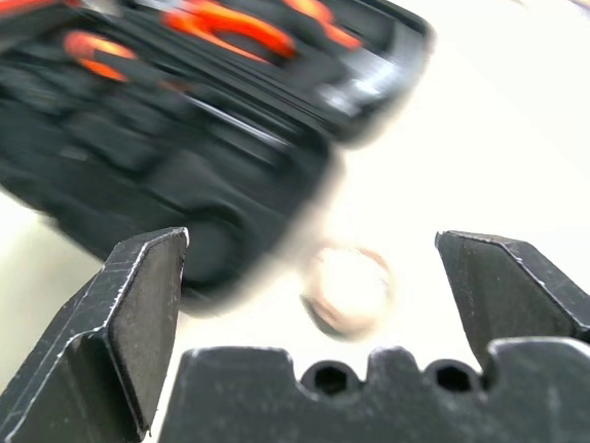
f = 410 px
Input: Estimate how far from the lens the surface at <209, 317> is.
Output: 21 cm
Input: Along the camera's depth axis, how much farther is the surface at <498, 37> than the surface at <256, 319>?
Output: 13 cm
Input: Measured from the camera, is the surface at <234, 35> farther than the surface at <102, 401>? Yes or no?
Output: yes
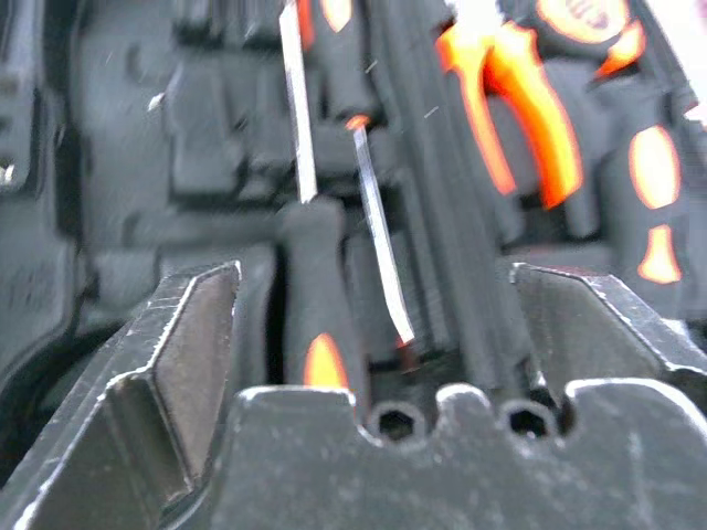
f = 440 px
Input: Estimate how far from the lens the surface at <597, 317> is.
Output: 7 cm
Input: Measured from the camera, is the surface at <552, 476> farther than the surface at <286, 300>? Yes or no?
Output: no
